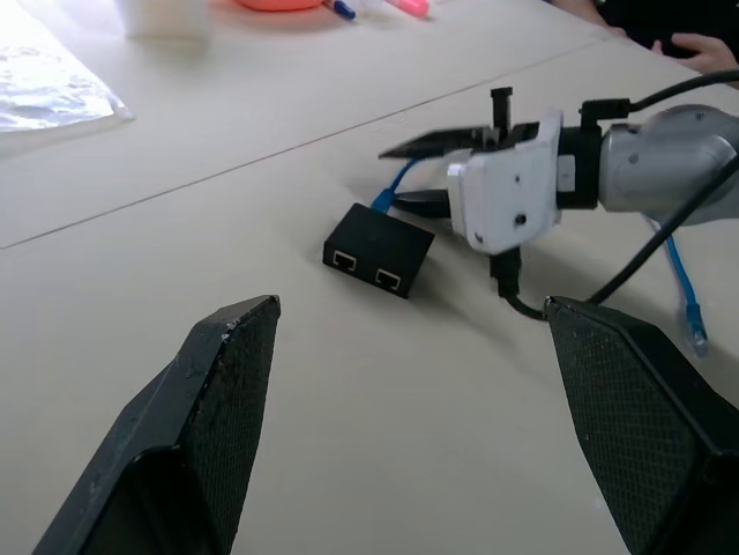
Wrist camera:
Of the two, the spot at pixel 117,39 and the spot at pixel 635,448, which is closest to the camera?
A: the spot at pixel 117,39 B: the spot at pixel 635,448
B
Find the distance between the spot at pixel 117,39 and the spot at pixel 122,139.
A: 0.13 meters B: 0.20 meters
A
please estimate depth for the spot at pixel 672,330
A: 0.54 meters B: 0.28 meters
B
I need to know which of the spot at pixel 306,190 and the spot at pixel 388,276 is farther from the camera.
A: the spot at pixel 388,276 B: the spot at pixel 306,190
B
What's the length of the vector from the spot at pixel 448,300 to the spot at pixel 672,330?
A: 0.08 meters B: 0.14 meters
B
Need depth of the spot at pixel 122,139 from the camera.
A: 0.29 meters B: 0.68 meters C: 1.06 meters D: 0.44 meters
A
